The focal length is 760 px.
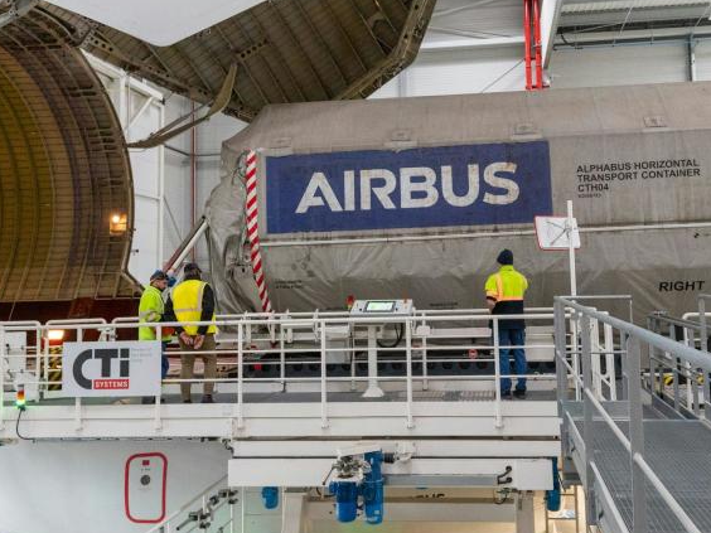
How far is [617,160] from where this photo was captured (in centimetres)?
1040

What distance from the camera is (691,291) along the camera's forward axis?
1051cm

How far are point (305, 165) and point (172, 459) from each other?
4362 mm

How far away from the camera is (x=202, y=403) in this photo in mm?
8662

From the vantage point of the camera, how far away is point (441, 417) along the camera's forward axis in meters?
8.13

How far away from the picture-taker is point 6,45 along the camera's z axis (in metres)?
11.6

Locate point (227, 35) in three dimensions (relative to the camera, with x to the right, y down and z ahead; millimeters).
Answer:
(-2095, -3792, 12419)

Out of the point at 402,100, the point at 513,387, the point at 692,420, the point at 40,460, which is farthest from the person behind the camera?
the point at 402,100

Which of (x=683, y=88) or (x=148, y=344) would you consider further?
(x=683, y=88)

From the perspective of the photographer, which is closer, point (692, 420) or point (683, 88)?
point (692, 420)

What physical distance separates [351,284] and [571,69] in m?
19.2

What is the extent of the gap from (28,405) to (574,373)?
6.31 meters

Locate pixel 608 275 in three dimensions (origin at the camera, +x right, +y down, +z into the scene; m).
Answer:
(3.52, 0.12, 10.50)

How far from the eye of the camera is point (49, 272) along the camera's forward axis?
14.1 meters

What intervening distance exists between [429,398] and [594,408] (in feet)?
9.15

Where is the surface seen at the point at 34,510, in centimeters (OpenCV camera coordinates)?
(-386, 293, 967)

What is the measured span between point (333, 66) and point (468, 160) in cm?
438

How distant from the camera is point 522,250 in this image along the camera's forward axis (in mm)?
10528

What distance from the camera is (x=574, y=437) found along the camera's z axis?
6.10 meters

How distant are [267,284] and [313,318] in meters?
2.39

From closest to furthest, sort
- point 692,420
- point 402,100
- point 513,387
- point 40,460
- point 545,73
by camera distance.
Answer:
point 692,420
point 513,387
point 40,460
point 402,100
point 545,73

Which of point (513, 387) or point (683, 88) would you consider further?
point (683, 88)

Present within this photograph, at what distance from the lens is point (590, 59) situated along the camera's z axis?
2673 cm
